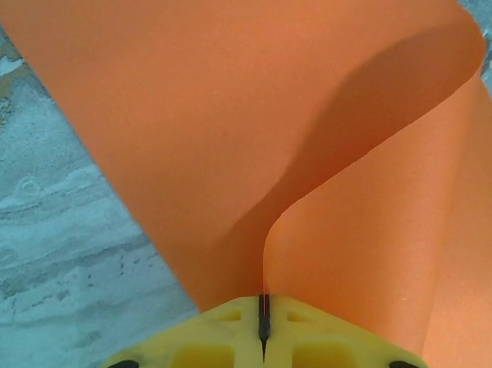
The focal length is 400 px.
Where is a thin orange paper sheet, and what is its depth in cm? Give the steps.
Position in the image: (271, 88)
Edges: (145, 230), (463, 11)
Apparent size = sqrt((463 - 145)^2 + (230 - 11)^2) = 386 px
Actual size ≈ 9.9 cm
Distance from the camera = focal length * actual size / apparent size = 400 * 9.9 / 386 = 10.3 cm
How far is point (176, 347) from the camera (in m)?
0.068
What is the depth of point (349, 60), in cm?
10.0
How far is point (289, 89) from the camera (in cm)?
9.8
